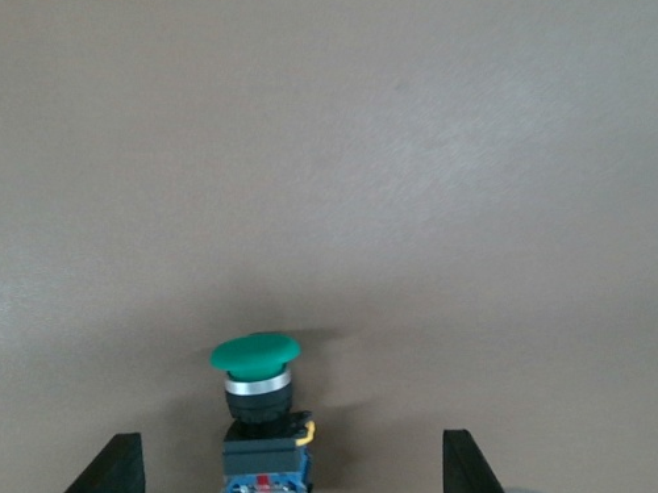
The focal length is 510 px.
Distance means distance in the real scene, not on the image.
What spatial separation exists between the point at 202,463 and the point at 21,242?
5.33 inches

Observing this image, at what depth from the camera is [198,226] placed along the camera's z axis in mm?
235

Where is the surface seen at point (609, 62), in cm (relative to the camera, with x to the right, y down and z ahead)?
(12.3, -8.0, 22.2)

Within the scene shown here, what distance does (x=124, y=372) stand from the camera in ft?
0.781

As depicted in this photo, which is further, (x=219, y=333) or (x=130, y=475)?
(x=219, y=333)

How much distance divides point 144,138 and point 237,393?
123 millimetres

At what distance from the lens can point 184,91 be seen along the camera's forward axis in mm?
233

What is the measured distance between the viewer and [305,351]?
23.3cm

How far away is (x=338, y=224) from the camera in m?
0.231

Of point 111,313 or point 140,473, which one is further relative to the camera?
point 111,313

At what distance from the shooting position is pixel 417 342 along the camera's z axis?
230 mm

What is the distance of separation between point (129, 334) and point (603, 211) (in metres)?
0.223

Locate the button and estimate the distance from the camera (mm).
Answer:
[262, 437], 212 mm

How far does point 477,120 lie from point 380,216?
0.060 metres

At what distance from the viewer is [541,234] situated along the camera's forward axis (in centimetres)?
22.6

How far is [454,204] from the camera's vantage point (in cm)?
22.8

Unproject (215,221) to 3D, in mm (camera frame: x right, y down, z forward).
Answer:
(-52, -11, 234)
